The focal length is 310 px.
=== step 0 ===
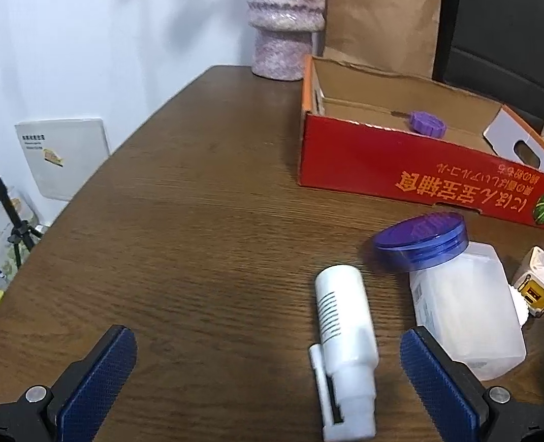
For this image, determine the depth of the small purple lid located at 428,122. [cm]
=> 37.0 cm.
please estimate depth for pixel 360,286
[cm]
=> 16.9 cm.
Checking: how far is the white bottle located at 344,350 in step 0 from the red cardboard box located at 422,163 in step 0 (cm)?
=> 17.3 cm.
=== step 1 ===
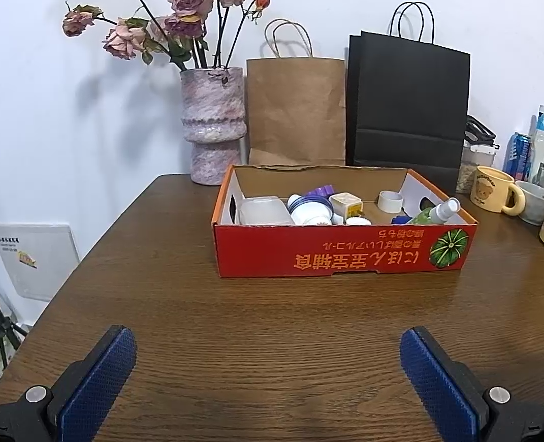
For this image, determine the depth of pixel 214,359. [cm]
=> 24.8 cm.
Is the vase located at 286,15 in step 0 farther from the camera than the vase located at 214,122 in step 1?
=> No.
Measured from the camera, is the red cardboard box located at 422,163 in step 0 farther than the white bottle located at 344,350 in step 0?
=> Yes.
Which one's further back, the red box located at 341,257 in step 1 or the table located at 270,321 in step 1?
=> The red box.
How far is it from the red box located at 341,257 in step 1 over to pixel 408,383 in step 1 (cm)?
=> 16.2 cm.
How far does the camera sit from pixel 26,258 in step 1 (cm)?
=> 83.3 cm.
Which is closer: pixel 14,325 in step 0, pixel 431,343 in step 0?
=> Pixel 431,343 in step 0.
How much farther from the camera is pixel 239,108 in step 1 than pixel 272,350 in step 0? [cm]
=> 41.6 cm.
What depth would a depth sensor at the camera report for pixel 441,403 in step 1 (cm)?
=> 6.9 cm.
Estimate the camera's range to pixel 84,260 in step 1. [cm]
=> 37.7 cm.
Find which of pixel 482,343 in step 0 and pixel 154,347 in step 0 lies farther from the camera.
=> Pixel 154,347 in step 0.
